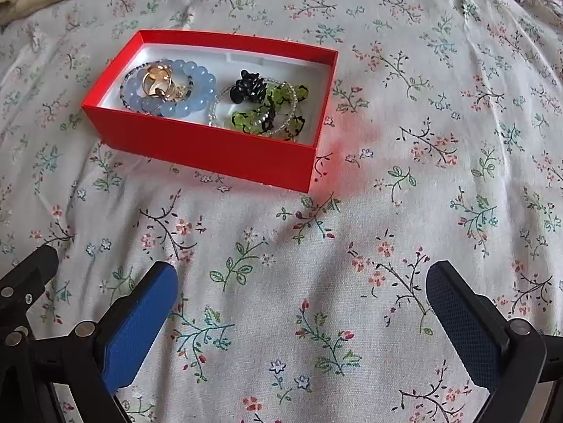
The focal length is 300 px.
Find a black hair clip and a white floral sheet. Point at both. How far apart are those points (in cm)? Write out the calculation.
Black hair clip: pixel (252, 87), depth ≈ 20.1 cm
White floral sheet: pixel (479, 142), depth ≈ 23.9 cm
Gap in the image plane ≈ 19.8 cm
Depth gap = 23.9 − 20.1 = 3.8 cm
Total distance = √(gap in the image plane² + depth gap²) = √(19.8² + 3.8²) = 20.2 cm
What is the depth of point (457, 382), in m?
0.146
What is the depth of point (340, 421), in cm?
13.8
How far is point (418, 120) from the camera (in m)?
0.252
